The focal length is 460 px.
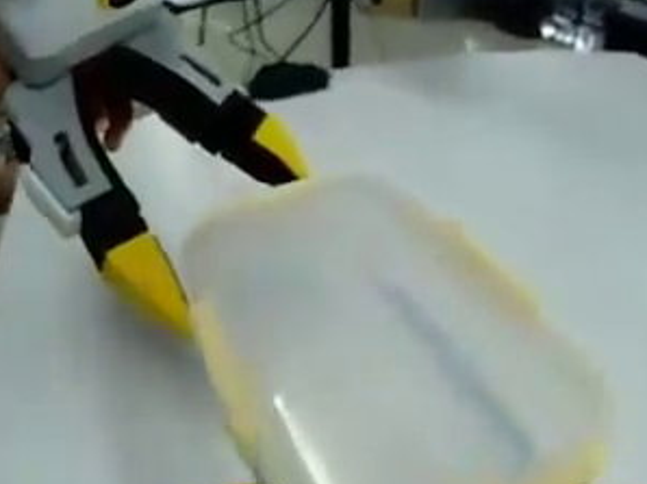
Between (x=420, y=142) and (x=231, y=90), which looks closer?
(x=231, y=90)

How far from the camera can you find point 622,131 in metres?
0.446

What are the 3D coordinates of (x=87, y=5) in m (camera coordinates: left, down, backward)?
(0.093, -0.090, -0.142)

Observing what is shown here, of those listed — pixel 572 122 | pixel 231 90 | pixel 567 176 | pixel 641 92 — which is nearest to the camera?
pixel 231 90

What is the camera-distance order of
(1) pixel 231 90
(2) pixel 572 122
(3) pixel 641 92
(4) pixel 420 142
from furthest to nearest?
(3) pixel 641 92
(2) pixel 572 122
(4) pixel 420 142
(1) pixel 231 90

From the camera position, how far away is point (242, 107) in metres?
0.221

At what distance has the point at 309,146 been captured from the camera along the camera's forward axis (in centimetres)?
42.3

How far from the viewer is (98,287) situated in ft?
0.959

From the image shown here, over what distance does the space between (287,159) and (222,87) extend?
5.0 centimetres

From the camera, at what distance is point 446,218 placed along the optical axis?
31.7cm

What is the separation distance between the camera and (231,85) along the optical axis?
0.723 feet

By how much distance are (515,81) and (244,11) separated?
0.592 m

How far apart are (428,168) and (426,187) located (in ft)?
0.109

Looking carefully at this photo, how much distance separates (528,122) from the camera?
0.454 m

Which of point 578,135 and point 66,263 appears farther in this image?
point 578,135

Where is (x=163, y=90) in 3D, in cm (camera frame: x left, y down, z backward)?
(8.2, -7.6, -21.2)

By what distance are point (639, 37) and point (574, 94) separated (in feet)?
12.401

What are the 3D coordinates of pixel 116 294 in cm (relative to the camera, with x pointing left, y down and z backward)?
(14.0, 3.1, -28.5)

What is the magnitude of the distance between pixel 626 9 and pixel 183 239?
4623mm

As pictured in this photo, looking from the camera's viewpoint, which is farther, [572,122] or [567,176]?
[572,122]

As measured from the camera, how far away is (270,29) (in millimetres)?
936

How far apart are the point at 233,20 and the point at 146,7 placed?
0.814 m

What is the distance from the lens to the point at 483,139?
0.419 meters
